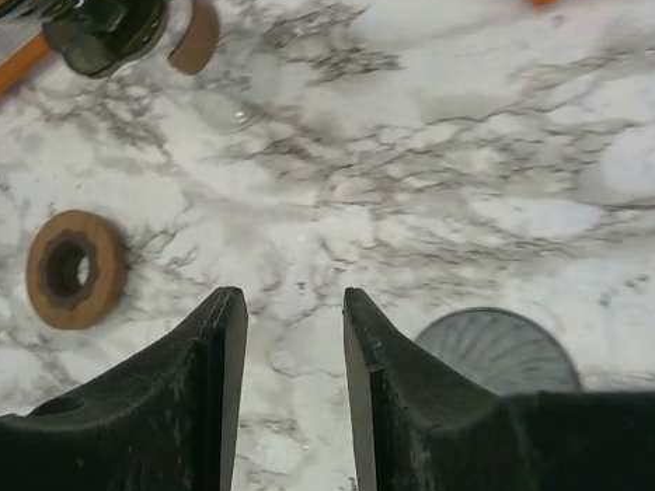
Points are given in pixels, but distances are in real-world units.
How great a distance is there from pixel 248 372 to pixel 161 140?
206 mm

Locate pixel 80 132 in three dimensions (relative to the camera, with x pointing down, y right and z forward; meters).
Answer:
(-0.104, -0.228, 0.496)

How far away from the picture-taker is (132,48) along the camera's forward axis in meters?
0.299

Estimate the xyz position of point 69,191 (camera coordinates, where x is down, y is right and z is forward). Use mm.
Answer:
(-49, -236, 493)

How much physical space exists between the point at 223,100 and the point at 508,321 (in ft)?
0.896

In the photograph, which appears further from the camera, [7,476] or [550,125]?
[550,125]

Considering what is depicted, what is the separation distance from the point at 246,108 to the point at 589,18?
0.247 metres

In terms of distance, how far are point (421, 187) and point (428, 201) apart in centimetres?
1.1

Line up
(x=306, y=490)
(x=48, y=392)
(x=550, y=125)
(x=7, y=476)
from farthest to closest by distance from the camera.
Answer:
(x=48, y=392) > (x=306, y=490) > (x=550, y=125) > (x=7, y=476)

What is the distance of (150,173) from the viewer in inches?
18.07

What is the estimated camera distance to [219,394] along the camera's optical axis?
119 millimetres

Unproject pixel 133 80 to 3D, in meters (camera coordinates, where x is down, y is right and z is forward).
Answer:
(-0.146, -0.172, 0.478)

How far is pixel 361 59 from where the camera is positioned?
0.397 m

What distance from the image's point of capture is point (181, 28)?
319mm

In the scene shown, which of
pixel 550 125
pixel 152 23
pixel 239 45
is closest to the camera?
pixel 152 23

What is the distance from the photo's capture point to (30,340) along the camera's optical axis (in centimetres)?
49.1

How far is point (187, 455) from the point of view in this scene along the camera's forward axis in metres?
0.094

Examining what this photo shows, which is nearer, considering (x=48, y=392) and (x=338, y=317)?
(x=338, y=317)

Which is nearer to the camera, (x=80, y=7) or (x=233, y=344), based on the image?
(x=233, y=344)

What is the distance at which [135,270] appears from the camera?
454 millimetres

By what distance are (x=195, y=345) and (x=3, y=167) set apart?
0.531 meters

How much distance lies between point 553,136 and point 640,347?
0.133 m

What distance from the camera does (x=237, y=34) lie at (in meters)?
0.441
